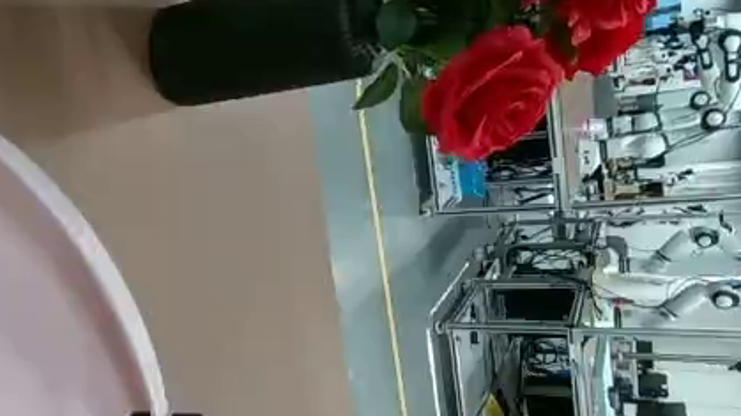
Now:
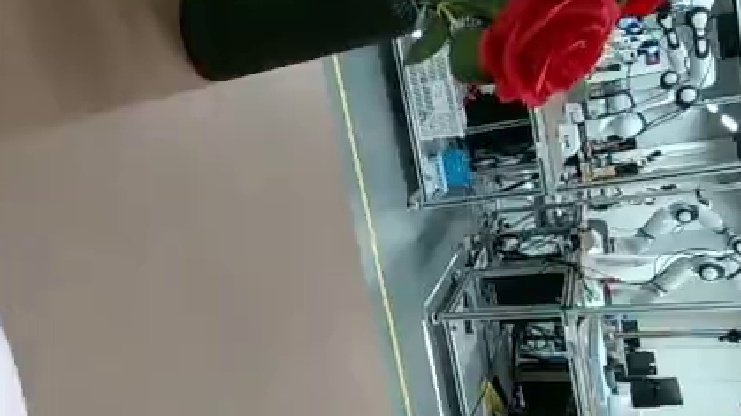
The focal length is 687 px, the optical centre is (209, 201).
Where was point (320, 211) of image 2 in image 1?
[292, 231]
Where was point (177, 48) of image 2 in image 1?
[145, 74]
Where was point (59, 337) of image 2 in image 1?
out of view
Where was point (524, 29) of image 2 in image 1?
[463, 87]
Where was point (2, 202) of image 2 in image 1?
out of view
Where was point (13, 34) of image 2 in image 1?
out of view
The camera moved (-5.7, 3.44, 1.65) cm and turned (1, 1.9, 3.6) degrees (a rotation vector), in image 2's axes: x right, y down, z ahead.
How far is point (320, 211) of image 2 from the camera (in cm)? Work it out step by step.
Same point in image 1: (292, 231)
Lens distortion: small
Without the rotation = (292, 231) rotated by (-1, -1.9, -3.6) degrees = (271, 238)
Disparity in x = 271 - 320 = -49 px
Pixels from centre = 271 - 209 = 62 px
Depth = (focal length × move right - pixels from centre × move ahead) / disparity = (687 × (-5.7) - 62 × 1.65) / (-49) = (-3915.9 - 102.3) / (-49) = -4018.2 / (-49) = 82.0 cm
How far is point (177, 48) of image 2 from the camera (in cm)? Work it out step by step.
Same point in image 1: (145, 74)
Lens distortion: small
Without the rotation = (145, 74) rotated by (-1, -1.9, -3.6) degrees = (115, 91)
Disparity in x = 115 - 177 = -62 px
Pixels from centre = 115 - 209 = -94 px
Depth = (focal length × move right - pixels from centre × move ahead) / disparity = (687 × (-5.7) - (-94) × 1.65) / (-62) = (-3915.9 - (-155.1)) / (-62) = -3760.8 / (-62) = 60.7 cm
